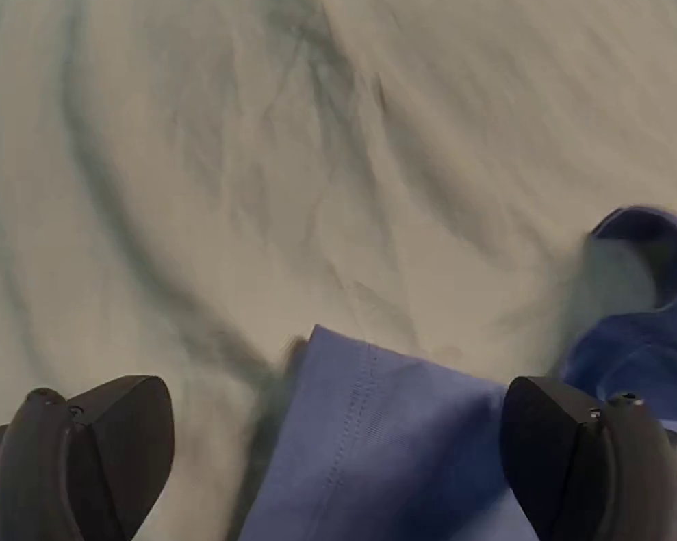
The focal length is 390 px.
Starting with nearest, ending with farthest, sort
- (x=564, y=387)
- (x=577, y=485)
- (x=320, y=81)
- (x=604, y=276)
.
(x=577, y=485), (x=564, y=387), (x=604, y=276), (x=320, y=81)

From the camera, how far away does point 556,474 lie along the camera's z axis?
7.2 cm

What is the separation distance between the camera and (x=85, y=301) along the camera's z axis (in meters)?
0.113

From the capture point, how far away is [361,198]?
0.136 metres

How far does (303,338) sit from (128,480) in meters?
0.064

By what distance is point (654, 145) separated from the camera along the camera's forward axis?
0.169m

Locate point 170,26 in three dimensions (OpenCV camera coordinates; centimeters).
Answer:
(-8.9, -12.2, 16.1)

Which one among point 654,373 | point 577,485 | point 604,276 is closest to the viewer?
point 577,485

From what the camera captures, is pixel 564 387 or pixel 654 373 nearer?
pixel 564 387

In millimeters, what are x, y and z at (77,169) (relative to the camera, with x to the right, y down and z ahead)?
(-104, -36, 128)

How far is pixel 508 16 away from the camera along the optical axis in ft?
0.634

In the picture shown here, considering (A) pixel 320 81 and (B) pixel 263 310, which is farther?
(A) pixel 320 81

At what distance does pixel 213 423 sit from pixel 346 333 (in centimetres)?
4.9

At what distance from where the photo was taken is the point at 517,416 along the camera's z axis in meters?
0.100

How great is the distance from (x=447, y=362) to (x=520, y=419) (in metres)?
0.030

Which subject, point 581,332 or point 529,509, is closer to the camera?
point 529,509

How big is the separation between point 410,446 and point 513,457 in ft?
0.096

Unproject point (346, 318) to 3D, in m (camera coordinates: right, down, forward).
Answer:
(0.002, 0.015, 0.121)

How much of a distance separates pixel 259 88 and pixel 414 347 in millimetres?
120

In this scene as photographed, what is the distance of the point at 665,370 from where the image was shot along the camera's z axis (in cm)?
11.2

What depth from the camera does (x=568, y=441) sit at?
72 mm

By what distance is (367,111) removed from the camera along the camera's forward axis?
0.151 m

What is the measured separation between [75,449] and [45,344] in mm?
69
